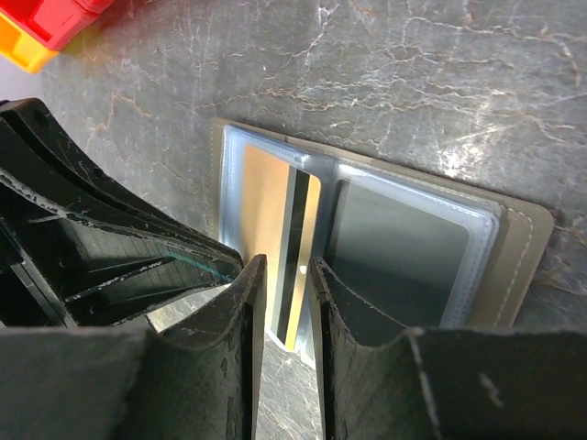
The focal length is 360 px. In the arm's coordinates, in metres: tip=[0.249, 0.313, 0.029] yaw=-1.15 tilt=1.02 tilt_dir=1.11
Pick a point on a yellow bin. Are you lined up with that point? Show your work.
Yellow bin: at (19, 46)
Going straight down, the gripper lands at: (298, 260)
Offset right in the picture ≈ -0.373 m
Offset up in the picture ≈ 0.164 m
Picture right, in the arm's axes = (cos(yaw), sin(yaw)) = (cos(-1.15), sin(-1.15)) = (0.408, -0.913)
Picture up, in the arm's axes = (-sin(yaw), cos(yaw)) = (0.913, 0.408)
Move = offset right * picture right + offset up * picture up = -0.373 * (0.408, -0.913) + 0.164 * (0.913, 0.408) = (-0.002, 0.407) m
New position = tip + move = (0.249, 0.313) + (-0.002, 0.407) = (0.247, 0.720) m
Distance to move = sqrt((-0.002)^2 + 0.407^2) = 0.407 m
Lined up (within 0.02 m)? 0.407 >= 0.02, so no
